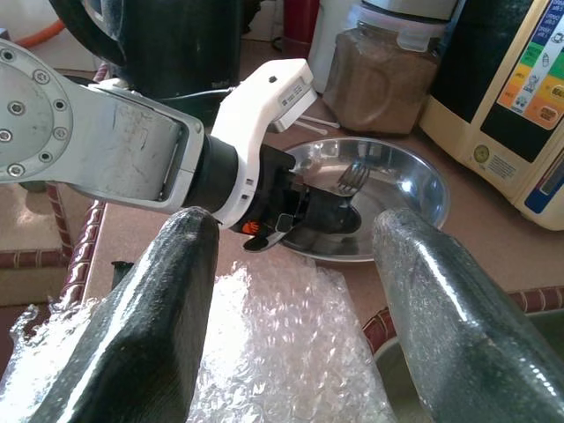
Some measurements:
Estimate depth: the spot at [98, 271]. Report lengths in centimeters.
25.1 cm, roughly.
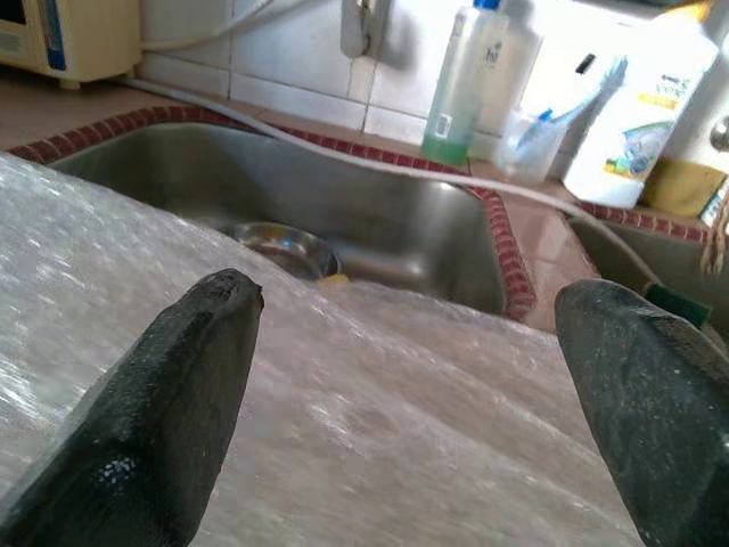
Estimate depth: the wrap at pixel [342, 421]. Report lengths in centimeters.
17.7 cm, roughly.
